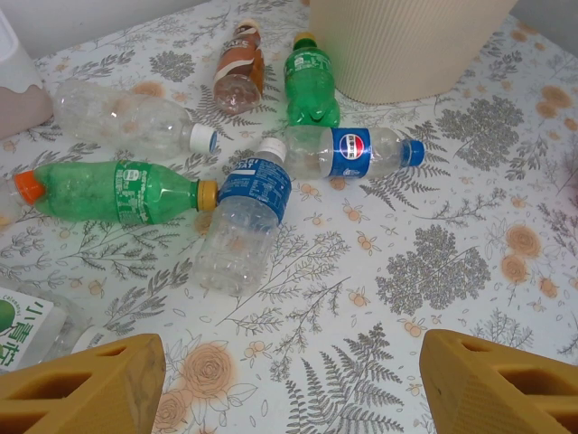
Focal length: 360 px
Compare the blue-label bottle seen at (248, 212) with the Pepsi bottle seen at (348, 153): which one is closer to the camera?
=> the blue-label bottle
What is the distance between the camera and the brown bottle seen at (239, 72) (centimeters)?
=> 39.2 cm
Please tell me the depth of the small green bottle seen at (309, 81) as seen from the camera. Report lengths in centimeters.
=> 40.6 cm
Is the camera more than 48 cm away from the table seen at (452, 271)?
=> no
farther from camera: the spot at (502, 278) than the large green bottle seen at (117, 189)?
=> yes
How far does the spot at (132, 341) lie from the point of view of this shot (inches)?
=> 3.3 in
